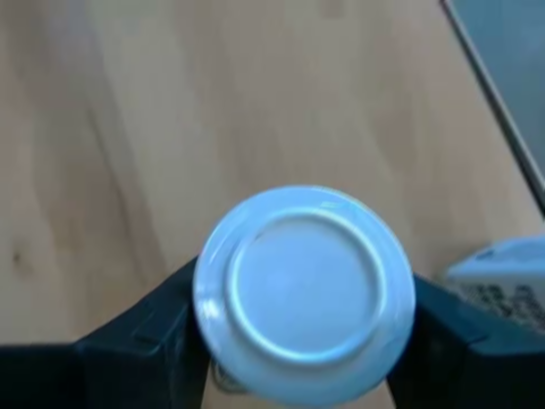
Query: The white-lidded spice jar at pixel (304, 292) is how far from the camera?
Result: 0.073 metres.
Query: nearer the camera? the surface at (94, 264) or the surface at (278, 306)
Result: The surface at (278, 306).
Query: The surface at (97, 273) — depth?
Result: 0.212 metres.
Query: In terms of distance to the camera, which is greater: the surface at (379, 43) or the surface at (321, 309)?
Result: The surface at (379, 43).
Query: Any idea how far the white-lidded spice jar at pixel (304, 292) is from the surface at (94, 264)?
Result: 0.181 metres.
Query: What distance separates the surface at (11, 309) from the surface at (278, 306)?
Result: 0.205 metres.
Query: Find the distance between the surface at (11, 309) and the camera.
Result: 0.203 metres.
